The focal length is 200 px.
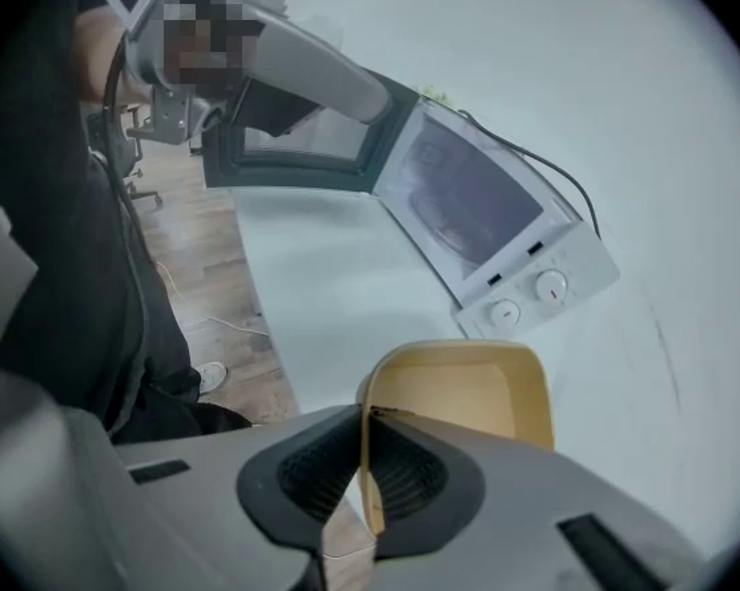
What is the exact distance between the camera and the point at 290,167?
12.47 inches

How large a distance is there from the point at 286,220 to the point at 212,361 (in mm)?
855

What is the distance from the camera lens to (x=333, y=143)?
12.58 inches

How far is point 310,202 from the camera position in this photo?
1.174 feet

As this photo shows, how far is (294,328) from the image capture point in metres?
0.243

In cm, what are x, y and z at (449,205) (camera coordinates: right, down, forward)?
(14.6, -16.6, 34.1)

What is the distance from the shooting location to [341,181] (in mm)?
388

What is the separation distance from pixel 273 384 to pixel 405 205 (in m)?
0.900

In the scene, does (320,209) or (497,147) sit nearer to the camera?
(497,147)

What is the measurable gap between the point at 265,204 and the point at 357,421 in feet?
1.185

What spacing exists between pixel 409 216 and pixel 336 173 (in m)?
0.176

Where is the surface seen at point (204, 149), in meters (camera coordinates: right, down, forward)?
(-0.248, -0.223, 0.210)

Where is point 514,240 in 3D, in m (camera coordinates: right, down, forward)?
(0.221, -0.086, 0.266)

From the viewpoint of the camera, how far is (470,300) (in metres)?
0.344

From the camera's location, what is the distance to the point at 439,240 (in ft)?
1.237

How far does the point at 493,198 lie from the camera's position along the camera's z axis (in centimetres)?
27.4

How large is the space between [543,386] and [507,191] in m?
0.269

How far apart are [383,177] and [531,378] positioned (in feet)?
1.493

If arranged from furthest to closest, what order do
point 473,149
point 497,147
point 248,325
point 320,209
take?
point 248,325 > point 320,209 > point 473,149 > point 497,147

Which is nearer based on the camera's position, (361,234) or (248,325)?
(361,234)

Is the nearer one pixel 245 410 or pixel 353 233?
pixel 353 233

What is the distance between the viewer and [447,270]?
377 mm

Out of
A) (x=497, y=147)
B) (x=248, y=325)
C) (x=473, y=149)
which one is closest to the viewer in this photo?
(x=497, y=147)
